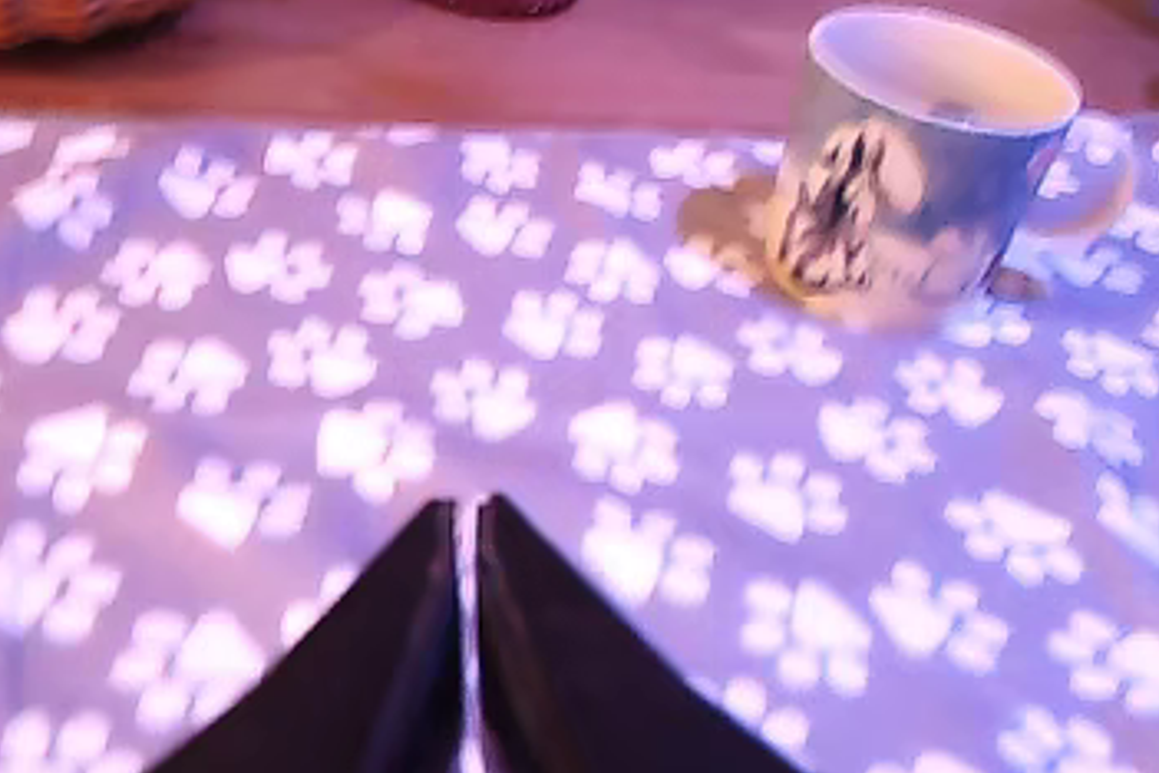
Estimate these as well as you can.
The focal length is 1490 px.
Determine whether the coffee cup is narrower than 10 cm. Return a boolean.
True
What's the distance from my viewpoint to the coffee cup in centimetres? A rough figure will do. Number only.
44
